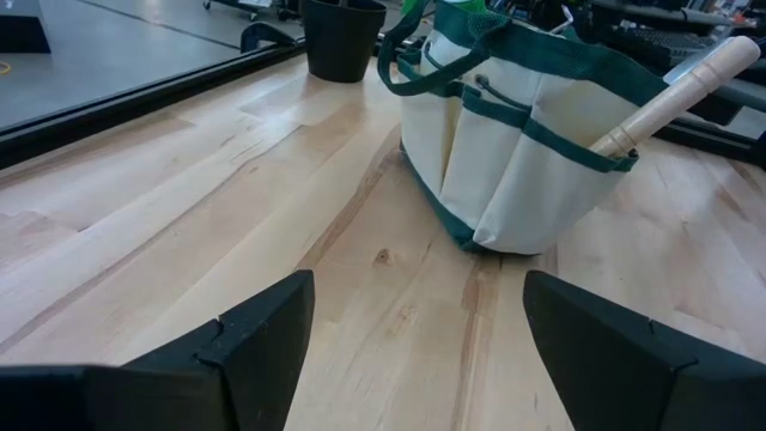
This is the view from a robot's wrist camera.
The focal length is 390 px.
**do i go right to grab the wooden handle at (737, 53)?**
yep

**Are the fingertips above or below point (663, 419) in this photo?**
above

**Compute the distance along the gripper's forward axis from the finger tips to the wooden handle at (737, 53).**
11.7 centimeters

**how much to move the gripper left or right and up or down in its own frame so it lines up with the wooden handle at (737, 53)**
right: 16.9 centimeters / up: 6.8 centimeters

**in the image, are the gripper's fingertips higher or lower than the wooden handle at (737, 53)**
lower

